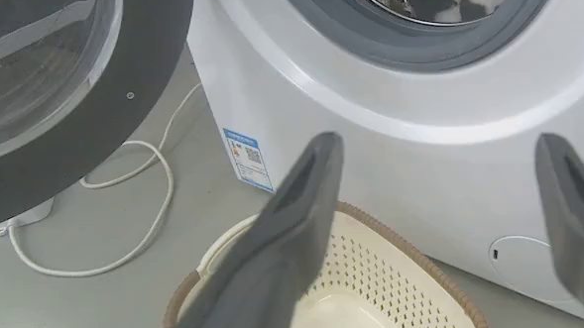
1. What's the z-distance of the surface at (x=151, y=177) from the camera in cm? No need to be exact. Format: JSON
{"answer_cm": 97}
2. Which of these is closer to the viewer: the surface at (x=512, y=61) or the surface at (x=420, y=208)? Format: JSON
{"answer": "surface at (x=512, y=61)"}
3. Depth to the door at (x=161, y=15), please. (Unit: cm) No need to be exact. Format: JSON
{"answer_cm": 54}
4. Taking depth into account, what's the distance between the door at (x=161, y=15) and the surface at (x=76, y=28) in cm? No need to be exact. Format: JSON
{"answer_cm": 8}
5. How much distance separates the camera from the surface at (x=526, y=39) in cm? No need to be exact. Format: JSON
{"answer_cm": 39}
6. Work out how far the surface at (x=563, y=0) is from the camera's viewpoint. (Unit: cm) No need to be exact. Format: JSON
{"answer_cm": 34}
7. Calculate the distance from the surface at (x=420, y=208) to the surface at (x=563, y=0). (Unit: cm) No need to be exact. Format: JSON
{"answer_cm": 32}
